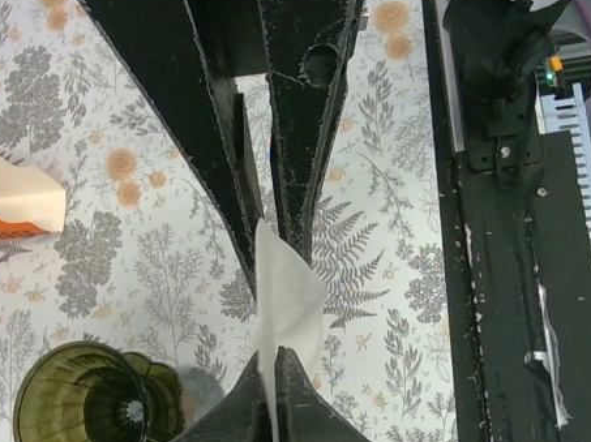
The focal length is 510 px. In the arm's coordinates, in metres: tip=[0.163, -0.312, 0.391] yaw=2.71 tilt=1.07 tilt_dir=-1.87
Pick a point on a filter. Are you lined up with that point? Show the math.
Filter: pixel (288, 300)
Going straight down, the gripper lands at: (371, 384)
Gap right in the image ≈ 0.006 m (as if seen from straight overhead; perspective puts the point's pixel left of the landing spot)
Gap up in the image ≈ 0.017 m
Image right, in the arm's axes = (cos(yaw), sin(yaw)) = (cos(2.71), sin(2.71)) = (-0.908, 0.418)
Image up, in the arm's axes = (-sin(yaw), cos(yaw)) = (-0.418, -0.908)
Move = gap right × image right + gap up × image up = 0.006 × (-0.908, 0.418) + 0.017 × (-0.418, -0.908) = (-0.013, -0.013) m
Target = tip + move = (0.163, -0.312) + (-0.013, -0.013) = (0.150, -0.325) m
Distance to move = √((-0.013)² + (-0.013)²) = 0.018 m
Lined up (within 0.02 m)? 0.018 < 0.02, so yes
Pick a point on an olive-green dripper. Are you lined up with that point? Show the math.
Olive-green dripper: pixel (88, 397)
Going straight down, the gripper lands at: (371, 384)
Gap right in the image ≈ -0.207 m
Gap up in the image ≈ -0.010 m
Image right, in the arm's axes = (cos(yaw), sin(yaw)) = (cos(2.71), sin(2.71)) = (-0.908, 0.418)
Image up, in the arm's axes = (-sin(yaw), cos(yaw)) = (-0.418, -0.908)
Move = gap right × image right + gap up × image up = -0.207 × (-0.908, 0.418) + (-0.010) × (-0.418, -0.908) = (0.192, -0.077) m
Target = tip + move = (0.163, -0.312) + (0.192, -0.077) = (0.355, -0.389) m
Distance to move = √(0.192² + (-0.077)²) = 0.207 m
Lined up (within 0.02 m)? 0.207 ≥ 0.02, so no
